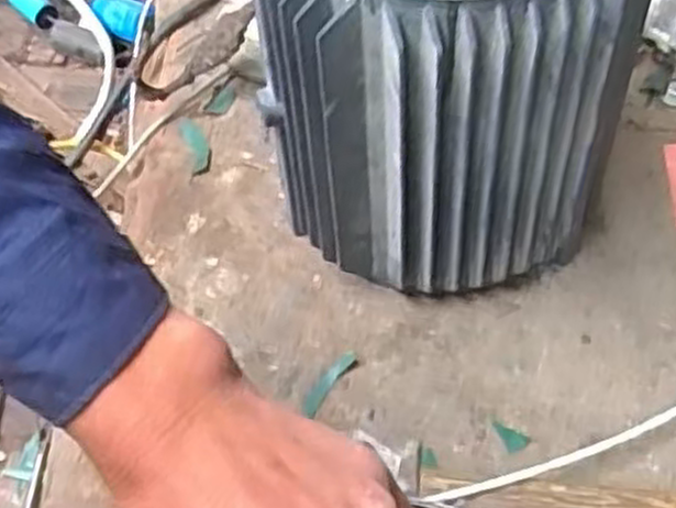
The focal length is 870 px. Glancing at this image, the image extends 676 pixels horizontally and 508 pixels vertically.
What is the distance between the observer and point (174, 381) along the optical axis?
0.298 meters

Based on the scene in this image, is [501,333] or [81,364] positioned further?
[501,333]

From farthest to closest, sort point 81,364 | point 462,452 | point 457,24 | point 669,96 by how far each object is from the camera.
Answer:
1. point 669,96
2. point 462,452
3. point 457,24
4. point 81,364

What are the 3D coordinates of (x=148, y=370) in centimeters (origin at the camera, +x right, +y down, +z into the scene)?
(-6.4, 3.9, 29.4)

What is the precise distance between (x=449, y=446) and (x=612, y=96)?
253mm

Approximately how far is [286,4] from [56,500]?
1.175 ft

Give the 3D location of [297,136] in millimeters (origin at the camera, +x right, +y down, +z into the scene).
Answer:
(-28, -81, 598)

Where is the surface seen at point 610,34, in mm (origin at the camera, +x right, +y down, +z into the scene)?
(156, -126, 494)

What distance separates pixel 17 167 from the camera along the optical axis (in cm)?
29.2

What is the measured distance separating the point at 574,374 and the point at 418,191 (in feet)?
0.592

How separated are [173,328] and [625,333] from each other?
42.2 centimetres

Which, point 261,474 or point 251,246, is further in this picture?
point 251,246

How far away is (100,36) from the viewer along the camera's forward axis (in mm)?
1086

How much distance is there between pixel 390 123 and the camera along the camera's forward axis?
1.696ft

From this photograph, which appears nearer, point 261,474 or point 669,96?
point 261,474

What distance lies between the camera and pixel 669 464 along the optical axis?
0.573 m

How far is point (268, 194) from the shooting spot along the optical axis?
739mm

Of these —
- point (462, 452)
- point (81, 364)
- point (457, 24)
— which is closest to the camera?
point (81, 364)

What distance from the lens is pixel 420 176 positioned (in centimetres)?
54.3

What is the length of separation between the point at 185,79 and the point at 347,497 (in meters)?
0.563

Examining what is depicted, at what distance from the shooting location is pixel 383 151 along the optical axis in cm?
54.1

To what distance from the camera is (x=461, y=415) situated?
60.1cm

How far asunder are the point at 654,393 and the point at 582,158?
169mm
